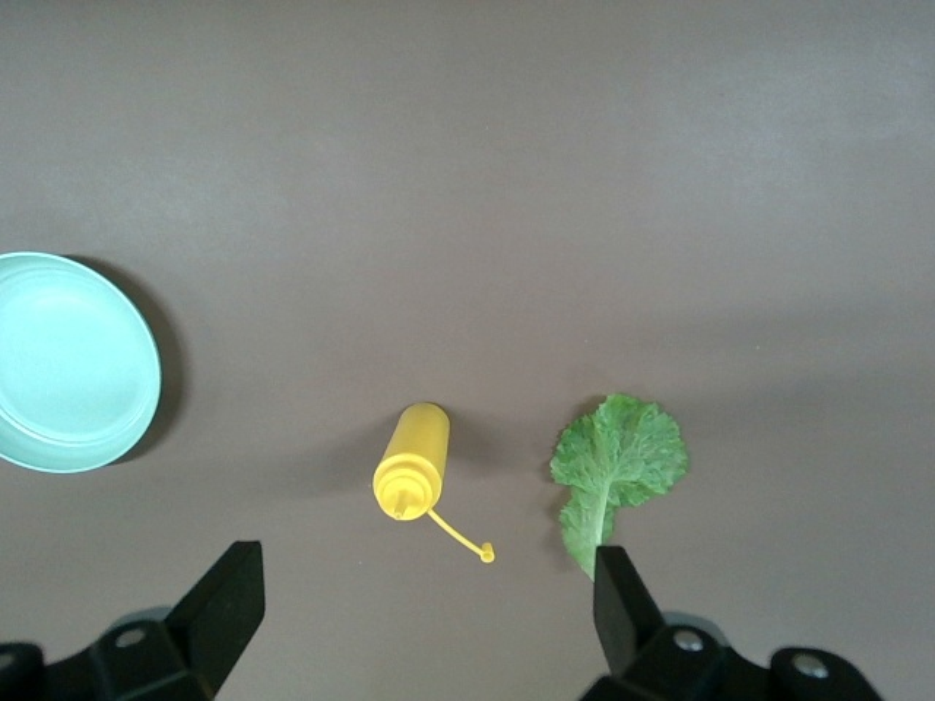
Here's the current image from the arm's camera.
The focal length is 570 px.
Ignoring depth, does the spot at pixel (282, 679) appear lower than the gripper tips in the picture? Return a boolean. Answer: True.
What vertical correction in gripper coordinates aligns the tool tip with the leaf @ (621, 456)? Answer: The up/down move of the end effector in its own frame that lines it up with the leaf @ (621, 456) is 7.3 centimeters down.
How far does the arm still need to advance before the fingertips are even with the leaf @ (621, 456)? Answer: The leaf @ (621, 456) lies ahead of the gripper tips, along the gripper axis, by 33.8 centimeters.
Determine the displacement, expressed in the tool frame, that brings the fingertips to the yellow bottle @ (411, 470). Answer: Using the gripper's own axes, the move from the fingertips to the yellow bottle @ (411, 470) is 2.7 centimeters to the left, 4.4 centimeters down and 21.2 centimeters forward.
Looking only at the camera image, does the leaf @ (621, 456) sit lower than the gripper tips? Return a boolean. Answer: False.
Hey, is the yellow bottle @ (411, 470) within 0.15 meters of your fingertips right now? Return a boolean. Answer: False
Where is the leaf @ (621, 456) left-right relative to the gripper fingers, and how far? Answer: The left/right gap between the gripper fingers and the leaf @ (621, 456) measures 15.0 centimeters to the right.
